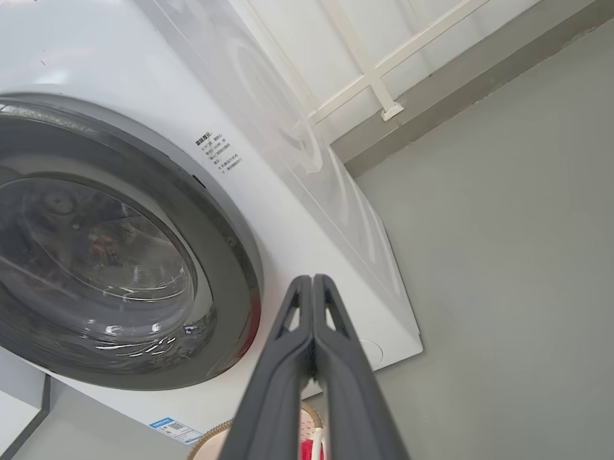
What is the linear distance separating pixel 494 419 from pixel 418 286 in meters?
0.27

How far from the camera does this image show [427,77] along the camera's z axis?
45.78 inches

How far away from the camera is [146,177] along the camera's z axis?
0.34 metres

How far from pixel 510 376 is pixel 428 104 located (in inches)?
32.35

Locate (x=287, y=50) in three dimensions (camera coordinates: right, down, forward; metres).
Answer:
(-0.063, -0.568, 1.073)

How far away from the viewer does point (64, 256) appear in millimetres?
500

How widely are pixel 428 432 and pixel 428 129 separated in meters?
0.85

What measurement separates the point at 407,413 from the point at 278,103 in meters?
0.52

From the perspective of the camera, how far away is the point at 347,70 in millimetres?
1108

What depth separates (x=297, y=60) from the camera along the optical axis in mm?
1090

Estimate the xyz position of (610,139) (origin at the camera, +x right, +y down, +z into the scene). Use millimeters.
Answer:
(559, -166, 625)

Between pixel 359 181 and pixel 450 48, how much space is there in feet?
1.73

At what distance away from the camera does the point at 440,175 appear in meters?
0.88

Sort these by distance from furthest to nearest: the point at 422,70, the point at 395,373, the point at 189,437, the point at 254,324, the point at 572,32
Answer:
the point at 422,70
the point at 572,32
the point at 189,437
the point at 395,373
the point at 254,324

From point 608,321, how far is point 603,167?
0.31 metres

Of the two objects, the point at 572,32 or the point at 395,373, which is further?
the point at 572,32

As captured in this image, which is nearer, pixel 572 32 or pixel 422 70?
pixel 572 32

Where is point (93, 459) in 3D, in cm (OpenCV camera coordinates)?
(-61.6, 66.4, 94.5)

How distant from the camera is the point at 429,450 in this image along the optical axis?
464 mm

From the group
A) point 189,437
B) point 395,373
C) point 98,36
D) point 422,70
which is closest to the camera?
point 98,36

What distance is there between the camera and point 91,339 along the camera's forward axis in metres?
0.54

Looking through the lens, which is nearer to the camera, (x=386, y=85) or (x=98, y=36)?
(x=98, y=36)

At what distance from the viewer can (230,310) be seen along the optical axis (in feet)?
1.46
